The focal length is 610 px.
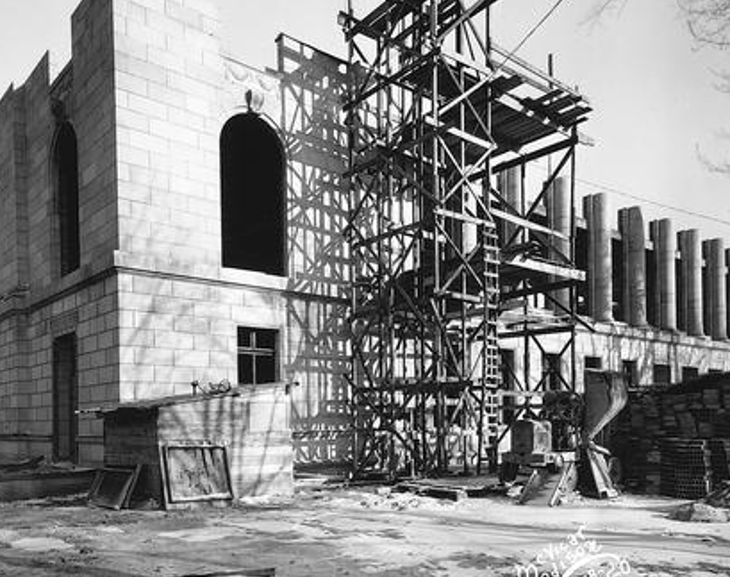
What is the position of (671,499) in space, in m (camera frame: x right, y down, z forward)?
(5.92, 4.09, 12.13)

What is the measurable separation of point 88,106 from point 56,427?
28.4 feet

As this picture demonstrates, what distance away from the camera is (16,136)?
18.7 m

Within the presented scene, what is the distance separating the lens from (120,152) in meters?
13.6

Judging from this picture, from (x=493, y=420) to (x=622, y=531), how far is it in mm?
8630

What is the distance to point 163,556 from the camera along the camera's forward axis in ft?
23.6

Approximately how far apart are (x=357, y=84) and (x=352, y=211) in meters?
3.98

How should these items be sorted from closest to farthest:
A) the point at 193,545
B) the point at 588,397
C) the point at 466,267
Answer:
the point at 193,545 < the point at 588,397 < the point at 466,267

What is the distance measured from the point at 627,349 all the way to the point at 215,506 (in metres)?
21.0

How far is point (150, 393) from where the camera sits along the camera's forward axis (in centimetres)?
1343

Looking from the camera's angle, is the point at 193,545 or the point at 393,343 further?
the point at 393,343

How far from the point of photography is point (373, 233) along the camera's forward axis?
60.5 feet

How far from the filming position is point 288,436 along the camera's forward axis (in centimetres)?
1287

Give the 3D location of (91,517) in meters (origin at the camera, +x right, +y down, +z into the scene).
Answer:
(-4.68, 3.91, 10.04)

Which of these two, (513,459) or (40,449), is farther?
(40,449)

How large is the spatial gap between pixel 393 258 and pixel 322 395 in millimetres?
4693

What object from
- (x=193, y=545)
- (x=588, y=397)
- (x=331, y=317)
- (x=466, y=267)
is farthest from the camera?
(x=331, y=317)

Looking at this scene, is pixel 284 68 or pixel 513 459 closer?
pixel 513 459

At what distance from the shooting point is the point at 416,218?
1893 cm

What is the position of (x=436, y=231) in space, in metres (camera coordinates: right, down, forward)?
(1.69, -1.37, 14.80)

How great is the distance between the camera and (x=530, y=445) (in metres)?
12.6

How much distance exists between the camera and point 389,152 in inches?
643

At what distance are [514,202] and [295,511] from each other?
15214 mm
